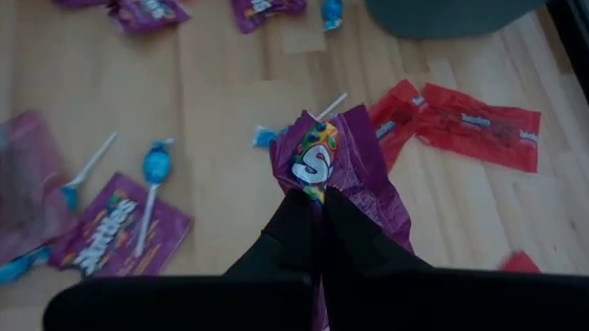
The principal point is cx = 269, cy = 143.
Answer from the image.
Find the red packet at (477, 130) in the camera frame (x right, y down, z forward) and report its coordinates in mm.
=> 181, -13, 301
